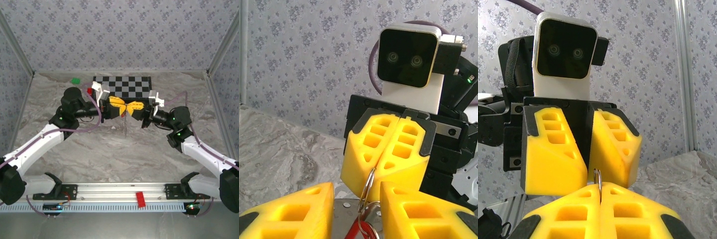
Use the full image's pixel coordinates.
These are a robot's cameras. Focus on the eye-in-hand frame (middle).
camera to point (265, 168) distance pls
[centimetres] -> 50.5 centimetres
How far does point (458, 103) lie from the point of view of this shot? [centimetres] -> 23.5 centimetres
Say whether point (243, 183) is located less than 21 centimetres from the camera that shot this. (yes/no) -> no
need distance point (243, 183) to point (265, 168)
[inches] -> 2.6 inches
